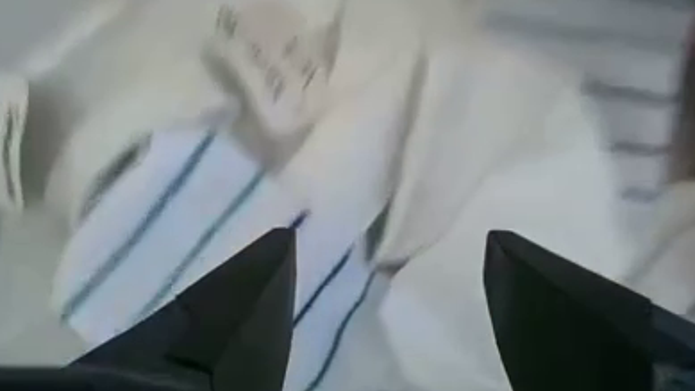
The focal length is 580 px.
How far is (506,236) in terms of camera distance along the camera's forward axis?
99 millimetres

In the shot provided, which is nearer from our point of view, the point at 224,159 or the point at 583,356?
the point at 583,356

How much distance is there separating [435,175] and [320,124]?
0.044 meters

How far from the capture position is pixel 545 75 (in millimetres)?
205

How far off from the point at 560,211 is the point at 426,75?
6.7 cm

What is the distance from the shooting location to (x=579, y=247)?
0.207 m

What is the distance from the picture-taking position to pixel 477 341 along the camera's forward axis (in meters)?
0.202

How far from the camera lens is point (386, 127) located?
20.0 centimetres

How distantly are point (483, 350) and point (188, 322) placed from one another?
0.153 meters

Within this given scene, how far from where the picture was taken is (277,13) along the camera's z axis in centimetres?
21.6

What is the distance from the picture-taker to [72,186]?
211 mm

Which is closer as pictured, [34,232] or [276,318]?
[276,318]

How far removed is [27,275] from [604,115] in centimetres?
23.1

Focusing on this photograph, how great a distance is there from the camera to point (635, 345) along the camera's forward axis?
64 mm

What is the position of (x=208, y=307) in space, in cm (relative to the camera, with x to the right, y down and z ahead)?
(-1.7, 1.4, 7.3)

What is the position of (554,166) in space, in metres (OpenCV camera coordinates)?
(0.072, -0.010, 0.204)

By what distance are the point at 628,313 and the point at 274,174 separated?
0.473ft

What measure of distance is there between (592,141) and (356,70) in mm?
88

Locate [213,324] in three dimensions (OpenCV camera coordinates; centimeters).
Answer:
(-1.6, 1.5, 6.8)

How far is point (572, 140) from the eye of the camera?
0.205 meters

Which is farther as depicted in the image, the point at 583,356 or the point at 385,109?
the point at 385,109
